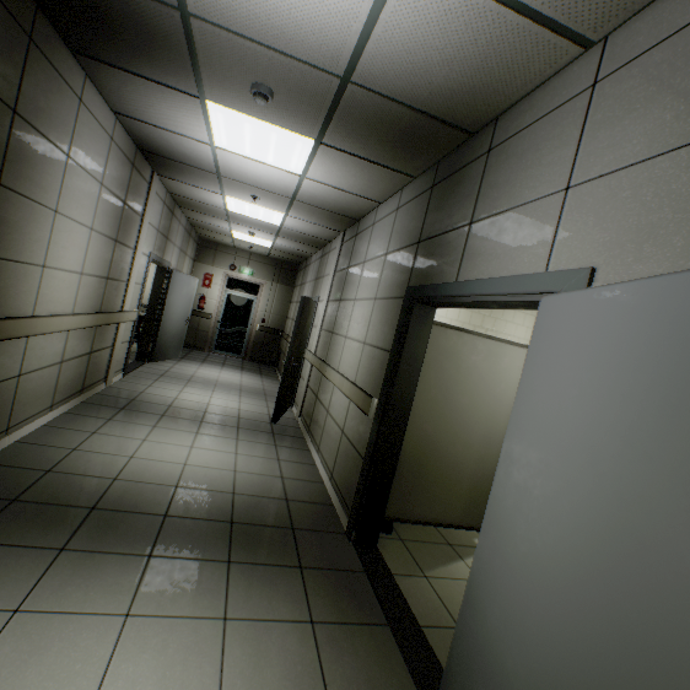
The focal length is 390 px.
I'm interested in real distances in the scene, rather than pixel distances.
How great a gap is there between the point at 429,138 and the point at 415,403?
213 centimetres

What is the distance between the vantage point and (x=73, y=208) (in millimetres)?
3686

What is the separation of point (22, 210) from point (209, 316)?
30.0ft

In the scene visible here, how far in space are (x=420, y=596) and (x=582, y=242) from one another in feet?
8.37

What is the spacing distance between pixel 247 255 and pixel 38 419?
346 inches

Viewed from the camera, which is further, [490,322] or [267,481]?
[490,322]

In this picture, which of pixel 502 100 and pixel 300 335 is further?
pixel 300 335

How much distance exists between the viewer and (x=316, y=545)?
123 inches

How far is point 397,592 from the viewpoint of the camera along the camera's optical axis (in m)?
2.75

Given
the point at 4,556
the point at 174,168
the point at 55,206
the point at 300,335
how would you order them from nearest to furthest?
the point at 4,556 < the point at 55,206 < the point at 174,168 < the point at 300,335

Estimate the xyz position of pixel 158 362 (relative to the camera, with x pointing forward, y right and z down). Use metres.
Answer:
(8.72, -4.11, 0.39)

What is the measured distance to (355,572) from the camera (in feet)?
9.52

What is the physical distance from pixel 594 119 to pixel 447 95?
101cm

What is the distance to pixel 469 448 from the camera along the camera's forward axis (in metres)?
3.59

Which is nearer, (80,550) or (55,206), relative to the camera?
(80,550)

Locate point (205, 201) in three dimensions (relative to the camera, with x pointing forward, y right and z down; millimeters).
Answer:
(6888, -2440, -2512)

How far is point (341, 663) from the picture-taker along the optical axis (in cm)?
209

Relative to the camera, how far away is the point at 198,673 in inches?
72.8

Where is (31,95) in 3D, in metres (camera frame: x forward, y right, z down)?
(2.73, -2.18, -1.74)

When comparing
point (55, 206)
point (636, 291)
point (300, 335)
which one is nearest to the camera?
point (636, 291)

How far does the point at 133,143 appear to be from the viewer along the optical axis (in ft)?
15.6

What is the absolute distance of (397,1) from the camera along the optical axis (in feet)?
6.08

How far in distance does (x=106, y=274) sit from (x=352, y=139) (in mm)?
3546
